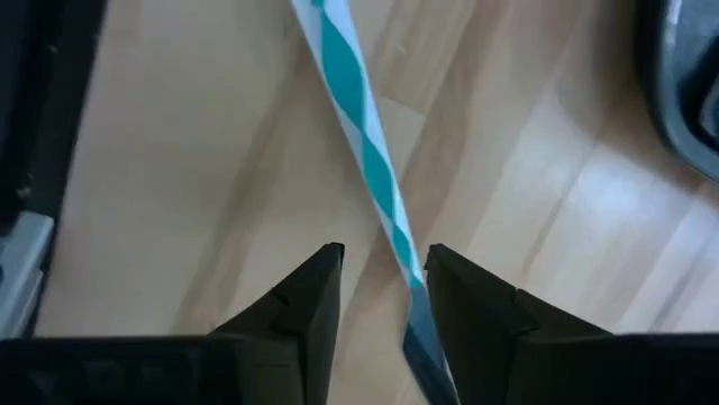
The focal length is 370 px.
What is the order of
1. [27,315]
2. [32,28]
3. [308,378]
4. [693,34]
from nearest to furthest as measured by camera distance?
1. [308,378]
2. [32,28]
3. [27,315]
4. [693,34]

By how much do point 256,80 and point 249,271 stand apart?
7.3 centimetres

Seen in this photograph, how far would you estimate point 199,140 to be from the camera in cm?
12.6

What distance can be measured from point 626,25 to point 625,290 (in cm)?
15.1

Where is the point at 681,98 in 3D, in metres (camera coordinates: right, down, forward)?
(0.149, -0.047, 0.167)

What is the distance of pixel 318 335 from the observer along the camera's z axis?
7.3cm

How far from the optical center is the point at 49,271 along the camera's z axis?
0.414 feet

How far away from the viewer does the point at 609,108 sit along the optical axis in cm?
16.4

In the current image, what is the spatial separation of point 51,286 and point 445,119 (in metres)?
0.157

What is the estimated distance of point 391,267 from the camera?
0.164 metres

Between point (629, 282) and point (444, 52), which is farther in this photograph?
point (629, 282)

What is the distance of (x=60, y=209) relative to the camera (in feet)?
0.386

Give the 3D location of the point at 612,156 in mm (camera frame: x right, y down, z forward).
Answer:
(123, -22, 176)

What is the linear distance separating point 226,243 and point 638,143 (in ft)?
0.643

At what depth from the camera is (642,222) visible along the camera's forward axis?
20.0 centimetres

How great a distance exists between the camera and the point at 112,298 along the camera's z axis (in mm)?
137

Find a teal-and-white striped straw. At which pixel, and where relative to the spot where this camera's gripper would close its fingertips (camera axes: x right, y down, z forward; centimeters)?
(360, 135), offset (-1.0, -4.2, 2.1)

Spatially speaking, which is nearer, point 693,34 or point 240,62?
point 240,62
